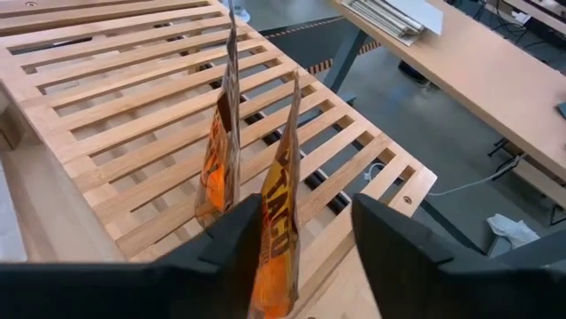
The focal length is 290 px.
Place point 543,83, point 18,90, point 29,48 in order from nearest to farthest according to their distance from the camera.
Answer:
point 18,90
point 29,48
point 543,83

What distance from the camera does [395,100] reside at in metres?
2.205

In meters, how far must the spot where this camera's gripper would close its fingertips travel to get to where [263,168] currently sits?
0.108

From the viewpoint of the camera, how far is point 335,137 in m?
0.260

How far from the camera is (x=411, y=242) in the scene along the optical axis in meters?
0.067

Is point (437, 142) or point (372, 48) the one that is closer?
point (437, 142)

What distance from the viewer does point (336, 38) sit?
2364mm

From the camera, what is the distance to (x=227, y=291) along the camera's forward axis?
6.2cm

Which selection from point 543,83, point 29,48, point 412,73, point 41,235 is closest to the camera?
point 29,48

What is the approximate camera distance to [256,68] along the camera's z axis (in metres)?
0.314

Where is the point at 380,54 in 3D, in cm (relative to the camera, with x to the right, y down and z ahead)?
(90.3, -95.0, 260.4)

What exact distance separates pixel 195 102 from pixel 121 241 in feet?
0.432

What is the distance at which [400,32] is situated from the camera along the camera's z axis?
2.934 ft

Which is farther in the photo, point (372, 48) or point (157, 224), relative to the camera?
point (372, 48)

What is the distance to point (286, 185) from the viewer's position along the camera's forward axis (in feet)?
0.338

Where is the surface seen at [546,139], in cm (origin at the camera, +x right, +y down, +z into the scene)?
(72.9, -5.3, 78.2)

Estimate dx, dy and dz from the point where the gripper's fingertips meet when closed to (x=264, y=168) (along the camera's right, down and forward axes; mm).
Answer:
(-23, -11, 106)

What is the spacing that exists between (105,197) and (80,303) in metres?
0.173

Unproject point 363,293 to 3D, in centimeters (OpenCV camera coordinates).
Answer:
(10.4, 17.3, 36.6)

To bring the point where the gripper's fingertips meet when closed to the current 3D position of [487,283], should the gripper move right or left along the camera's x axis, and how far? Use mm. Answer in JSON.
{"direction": "right", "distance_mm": 23}

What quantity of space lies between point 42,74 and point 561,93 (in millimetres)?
1461

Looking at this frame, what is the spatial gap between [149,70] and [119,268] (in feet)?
0.873

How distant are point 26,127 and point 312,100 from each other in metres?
0.348

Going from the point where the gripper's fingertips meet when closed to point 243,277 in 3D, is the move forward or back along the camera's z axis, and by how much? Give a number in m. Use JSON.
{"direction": "back", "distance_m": 0.032}

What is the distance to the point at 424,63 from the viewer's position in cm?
84.9

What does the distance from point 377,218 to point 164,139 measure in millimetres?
184

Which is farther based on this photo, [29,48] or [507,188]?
[507,188]
